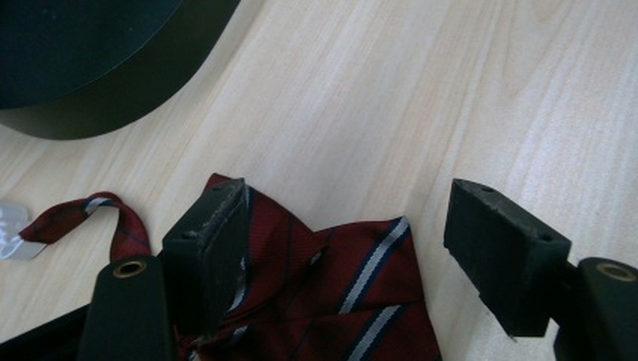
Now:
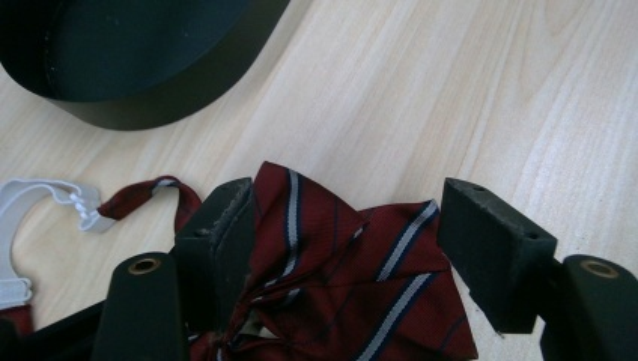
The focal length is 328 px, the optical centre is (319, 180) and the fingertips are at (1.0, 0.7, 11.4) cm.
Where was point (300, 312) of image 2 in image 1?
[249, 352]
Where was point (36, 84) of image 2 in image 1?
out of view
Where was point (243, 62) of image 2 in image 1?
[194, 59]
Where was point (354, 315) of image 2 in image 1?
[312, 355]
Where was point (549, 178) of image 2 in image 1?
[538, 188]
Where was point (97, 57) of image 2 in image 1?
[31, 56]
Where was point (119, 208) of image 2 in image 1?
[47, 231]
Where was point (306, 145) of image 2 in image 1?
[262, 153]
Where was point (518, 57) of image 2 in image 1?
[502, 48]
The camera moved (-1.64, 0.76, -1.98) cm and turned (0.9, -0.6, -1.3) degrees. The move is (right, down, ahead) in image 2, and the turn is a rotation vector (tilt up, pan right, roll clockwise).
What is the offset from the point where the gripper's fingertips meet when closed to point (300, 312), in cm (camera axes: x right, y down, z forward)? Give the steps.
Match in image 1: (249, 352)
Lens distortion: small
With the camera's turn undone = (249, 352) rotated by (-0.9, 0.6, 1.3) degrees = (248, 357)
Disparity in x = 248 - 300 = -52 px
Pixels from centre = 248 - 319 = -71 px
Depth = (focal length * move right - pixels from centre * move ahead) / disparity = (328 * (-1.64) - (-71) * (-1.98)) / (-52) = (-537.92 - 140.58) / (-52) = -678.5 / (-52) = 13.0 cm
Right of the camera = (x - centre x) * depth / focal length = (300 - 319) * 13.0 / 328 = -0.8 cm
Down from the camera = (y - centre y) * depth / focal length = (312 - 180) * 13.0 / 328 = 5.2 cm
From the fingertips = (right, down, depth) - fingertips = (-0.8, 5.2, 13.0) - (1.0, 0.7, 11.4) = (-1.8, 4.5, 1.6) cm
If I closed now, would that point be between the fingertips? no
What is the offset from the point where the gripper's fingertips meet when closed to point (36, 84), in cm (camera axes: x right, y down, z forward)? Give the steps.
Match in image 1: out of view, so can't triangulate
Depth ~ 18.5 cm
Right of the camera ~ -16.1 cm
Down from the camera ~ -5.5 cm
From the fingertips = (right, down, depth) - fingertips = (-16.1, -5.5, 18.5) - (1.0, 0.7, 11.4) = (-17.1, -6.2, 7.1) cm
If I closed now, would that point be between the fingertips? no
